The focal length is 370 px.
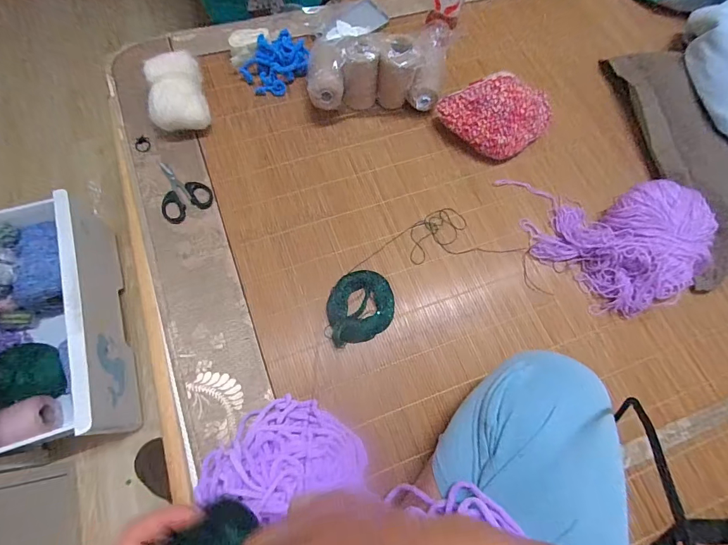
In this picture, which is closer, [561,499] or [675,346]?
[561,499]

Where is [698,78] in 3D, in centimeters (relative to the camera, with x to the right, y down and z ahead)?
(54.9, -31.9, 60.7)

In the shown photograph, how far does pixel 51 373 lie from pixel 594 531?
108.0 cm

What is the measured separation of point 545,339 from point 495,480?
10.37 inches

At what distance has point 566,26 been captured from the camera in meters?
0.778

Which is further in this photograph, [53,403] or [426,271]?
[53,403]

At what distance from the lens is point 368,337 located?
1.725 ft

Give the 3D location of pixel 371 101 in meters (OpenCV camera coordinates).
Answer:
(0.014, -0.301, 0.651)

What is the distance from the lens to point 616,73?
2.307 feet

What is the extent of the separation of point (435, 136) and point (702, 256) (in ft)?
1.429

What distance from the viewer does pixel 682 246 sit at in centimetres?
50.9

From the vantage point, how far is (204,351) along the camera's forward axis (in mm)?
510

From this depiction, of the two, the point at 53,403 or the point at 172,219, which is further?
the point at 53,403

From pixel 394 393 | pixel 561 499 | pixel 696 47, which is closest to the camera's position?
pixel 561 499

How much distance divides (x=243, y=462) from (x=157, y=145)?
52.2 centimetres

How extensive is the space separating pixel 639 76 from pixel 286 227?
0.694m

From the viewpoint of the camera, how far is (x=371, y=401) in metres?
0.500

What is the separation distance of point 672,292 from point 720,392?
0.165 m

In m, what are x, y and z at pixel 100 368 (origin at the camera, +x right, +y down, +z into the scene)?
(-0.574, 0.210, 0.806)

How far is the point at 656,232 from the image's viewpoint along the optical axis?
52.4cm

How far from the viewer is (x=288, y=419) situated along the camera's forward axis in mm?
456

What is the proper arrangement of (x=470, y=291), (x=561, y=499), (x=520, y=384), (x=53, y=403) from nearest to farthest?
(x=561, y=499) → (x=520, y=384) → (x=470, y=291) → (x=53, y=403)

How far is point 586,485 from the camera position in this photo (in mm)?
350
